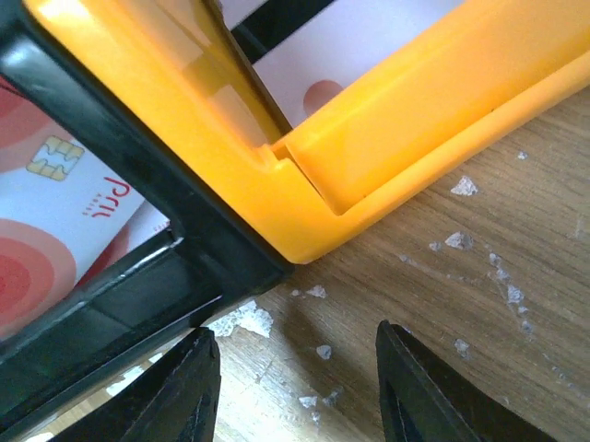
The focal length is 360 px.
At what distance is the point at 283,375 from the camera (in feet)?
0.371

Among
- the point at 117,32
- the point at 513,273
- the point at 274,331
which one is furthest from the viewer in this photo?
the point at 274,331

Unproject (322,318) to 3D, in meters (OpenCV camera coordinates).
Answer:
(0.008, 0.029, 0.111)

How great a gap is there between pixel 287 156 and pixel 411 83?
0.086ft

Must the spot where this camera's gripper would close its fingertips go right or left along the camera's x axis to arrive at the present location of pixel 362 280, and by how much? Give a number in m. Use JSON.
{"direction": "right", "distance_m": 0.019}

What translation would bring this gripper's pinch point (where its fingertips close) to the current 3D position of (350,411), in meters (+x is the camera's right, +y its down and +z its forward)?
(0.015, 0.023, 0.010)

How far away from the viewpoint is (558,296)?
0.092 metres

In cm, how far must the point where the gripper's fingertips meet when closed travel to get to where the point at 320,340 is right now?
1.7

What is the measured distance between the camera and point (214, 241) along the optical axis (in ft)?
0.240

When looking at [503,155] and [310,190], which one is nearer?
[310,190]

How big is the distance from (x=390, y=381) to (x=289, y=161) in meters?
0.060

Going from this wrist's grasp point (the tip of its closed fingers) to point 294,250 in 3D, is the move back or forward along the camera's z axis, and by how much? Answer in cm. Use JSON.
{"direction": "back", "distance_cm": 1.9}

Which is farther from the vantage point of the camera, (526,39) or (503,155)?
(503,155)

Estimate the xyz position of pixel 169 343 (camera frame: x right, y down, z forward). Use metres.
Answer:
(-0.033, 0.031, 0.093)

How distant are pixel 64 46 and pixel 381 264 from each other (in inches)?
3.51

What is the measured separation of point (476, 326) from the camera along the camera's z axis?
0.097 m

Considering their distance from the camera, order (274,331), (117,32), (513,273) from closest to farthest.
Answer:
(117,32), (513,273), (274,331)

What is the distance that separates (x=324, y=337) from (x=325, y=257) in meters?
0.024

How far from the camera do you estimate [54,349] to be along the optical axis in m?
0.089

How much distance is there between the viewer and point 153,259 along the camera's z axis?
76mm

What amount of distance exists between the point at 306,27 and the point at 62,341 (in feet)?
0.352

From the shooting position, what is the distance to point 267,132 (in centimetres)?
8.4

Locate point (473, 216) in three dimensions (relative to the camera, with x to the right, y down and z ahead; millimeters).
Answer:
(49, -2, 100)

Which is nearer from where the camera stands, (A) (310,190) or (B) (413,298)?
(A) (310,190)

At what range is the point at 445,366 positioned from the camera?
0.069m

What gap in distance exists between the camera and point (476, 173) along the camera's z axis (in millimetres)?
101

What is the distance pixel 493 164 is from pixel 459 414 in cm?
7.1
